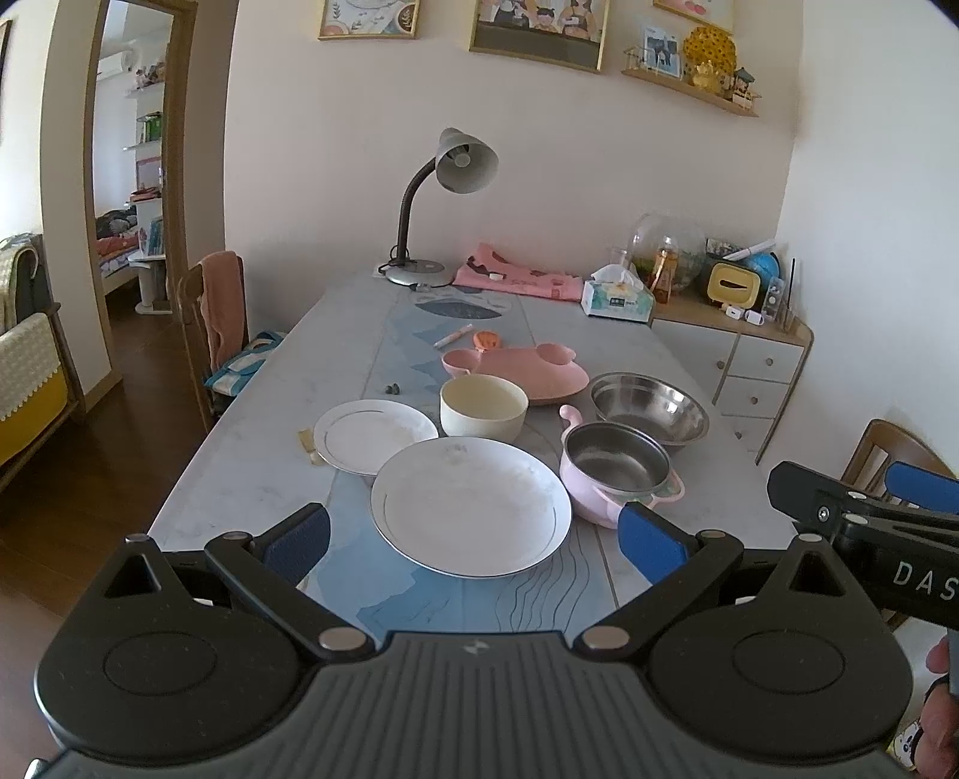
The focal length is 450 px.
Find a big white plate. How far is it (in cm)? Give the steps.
Location: (471, 513)
Edge pixels: (370, 496), (571, 519)
Apparent size = sqrt((571 - 370)^2 + (519 - 496)^2) = 202 px
Real size ≈ 20.3 cm
Depth = focal length * real size / apparent size = 450 * 20.3 / 202 = 45.2 cm
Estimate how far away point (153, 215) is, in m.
2.36
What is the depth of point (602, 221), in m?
1.27
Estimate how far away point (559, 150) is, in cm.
115.7
